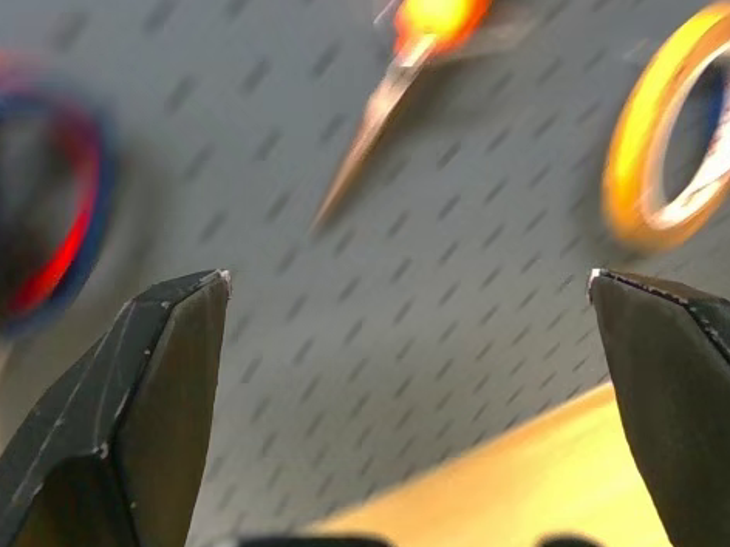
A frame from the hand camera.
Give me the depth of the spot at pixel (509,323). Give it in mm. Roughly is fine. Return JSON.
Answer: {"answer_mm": 309}
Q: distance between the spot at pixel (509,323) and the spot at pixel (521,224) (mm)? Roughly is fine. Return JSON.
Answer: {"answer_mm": 61}
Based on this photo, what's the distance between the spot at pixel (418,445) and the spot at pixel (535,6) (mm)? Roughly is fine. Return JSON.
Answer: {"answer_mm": 226}
